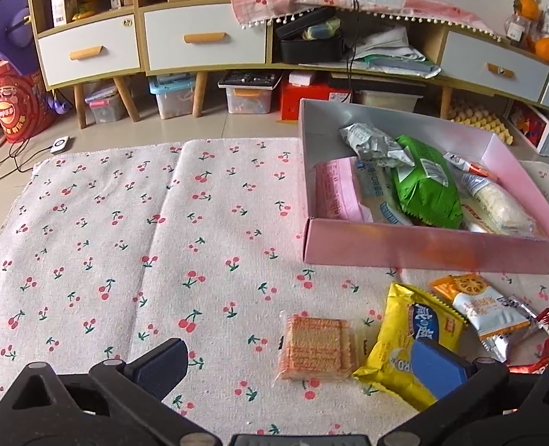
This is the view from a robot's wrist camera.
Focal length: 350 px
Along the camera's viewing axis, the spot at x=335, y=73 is 98.1 cm out.
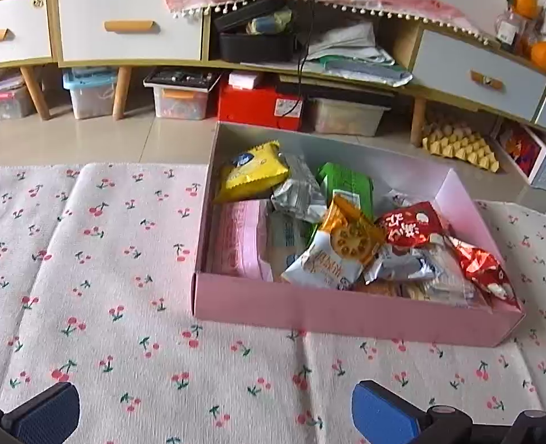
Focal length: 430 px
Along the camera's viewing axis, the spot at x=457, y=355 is 29.1 cm out.
